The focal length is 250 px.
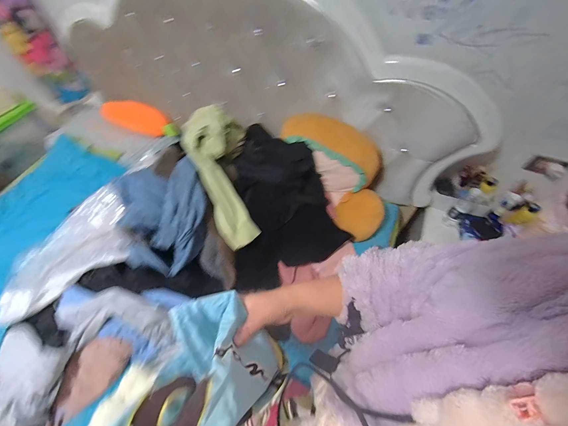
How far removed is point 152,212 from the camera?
0.706 meters

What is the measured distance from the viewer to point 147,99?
1.314m

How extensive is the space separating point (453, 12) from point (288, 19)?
45.9 centimetres

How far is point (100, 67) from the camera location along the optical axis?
4.252 ft

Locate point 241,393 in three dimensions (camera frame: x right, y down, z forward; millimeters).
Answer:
(-49, 210, 294)

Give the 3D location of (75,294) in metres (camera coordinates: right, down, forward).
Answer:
(-0.632, 0.247, 0.769)

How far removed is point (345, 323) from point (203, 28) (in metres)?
1.135

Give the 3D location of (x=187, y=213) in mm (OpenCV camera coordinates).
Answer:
(-278, 0, 732)

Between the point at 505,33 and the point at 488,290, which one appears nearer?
the point at 488,290

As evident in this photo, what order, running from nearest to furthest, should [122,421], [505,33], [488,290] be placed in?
[488,290]
[122,421]
[505,33]

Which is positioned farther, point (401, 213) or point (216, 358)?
point (401, 213)

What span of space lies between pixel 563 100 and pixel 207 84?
1320mm

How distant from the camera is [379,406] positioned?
0.237 metres

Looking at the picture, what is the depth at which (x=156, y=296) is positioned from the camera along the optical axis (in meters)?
0.781

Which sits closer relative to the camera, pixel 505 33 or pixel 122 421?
pixel 122 421

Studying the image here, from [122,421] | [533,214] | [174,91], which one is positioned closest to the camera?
[122,421]

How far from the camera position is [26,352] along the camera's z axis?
0.688m

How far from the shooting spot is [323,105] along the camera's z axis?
94.8 centimetres

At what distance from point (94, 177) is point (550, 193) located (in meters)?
1.845

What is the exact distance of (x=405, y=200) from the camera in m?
1.108

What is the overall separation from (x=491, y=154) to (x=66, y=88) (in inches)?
91.29

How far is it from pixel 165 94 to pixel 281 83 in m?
0.675

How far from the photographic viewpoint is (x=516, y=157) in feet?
3.156
